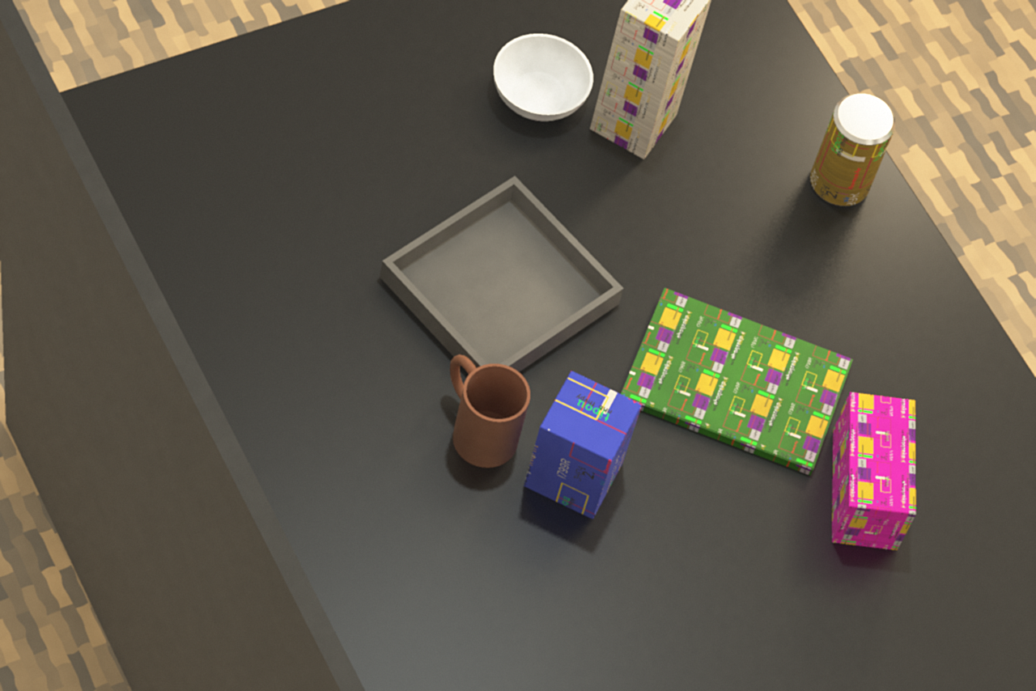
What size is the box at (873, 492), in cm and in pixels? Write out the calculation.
Physical size ≈ 15.0 cm
Edges: (873, 546), (875, 395)
Apparent size = √((875 − 873)² + (546 − 395)²) = 151 px
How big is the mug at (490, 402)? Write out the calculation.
Physical size ≈ 10.6 cm
Edges: (490, 364), (490, 467)
Apparent size = 467 − 364 = 103 px
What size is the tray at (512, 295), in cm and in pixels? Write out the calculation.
Physical size ≈ 17.9 cm
Edges: (444, 221), (558, 344)
Apparent size = √((558 − 444)² + (344 − 221)²) = 168 px
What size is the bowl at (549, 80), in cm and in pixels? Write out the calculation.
Physical size ≈ 10.5 cm
Edges: (497, 55), (585, 98)
Apparent size = √((585 − 497)² + (98 − 55)²) = 98 px
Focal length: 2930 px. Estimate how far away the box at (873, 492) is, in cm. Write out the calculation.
Depth = focal length × physical size ÷ apparent size = 2930 × 15.0 ÷ 151 = 291.1 cm
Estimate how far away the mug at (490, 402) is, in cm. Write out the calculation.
Depth = focal length × physical size ÷ apparent size = 2930 × 10.6 ÷ 103 = 301.5 cm
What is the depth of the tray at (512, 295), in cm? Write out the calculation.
Depth = focal length × physical size ÷ apparent size = 2930 × 17.9 ÷ 168 = 312.2 cm
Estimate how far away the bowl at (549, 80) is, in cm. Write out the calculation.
Depth = focal length × physical size ÷ apparent size = 2930 × 10.5 ÷ 98 = 313.9 cm
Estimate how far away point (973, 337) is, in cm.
308.0
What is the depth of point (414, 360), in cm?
297.6
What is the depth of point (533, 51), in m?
3.18
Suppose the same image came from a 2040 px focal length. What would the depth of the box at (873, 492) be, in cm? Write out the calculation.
Depth = focal length × physical size ÷ apparent size = 2040 × 15.0 ÷ 151 = 202.6 cm
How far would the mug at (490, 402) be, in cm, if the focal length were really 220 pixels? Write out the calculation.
Depth = focal length × physical size ÷ apparent size = 220 × 10.6 ÷ 103 = 22.6 cm
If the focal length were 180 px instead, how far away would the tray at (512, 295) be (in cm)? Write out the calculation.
Depth = focal length × physical size ÷ apparent size = 180 × 17.9 ÷ 168 = 19.2 cm
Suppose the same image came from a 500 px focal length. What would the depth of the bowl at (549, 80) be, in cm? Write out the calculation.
Depth = focal length × physical size ÷ apparent size = 500 × 10.5 ÷ 98 = 53.6 cm
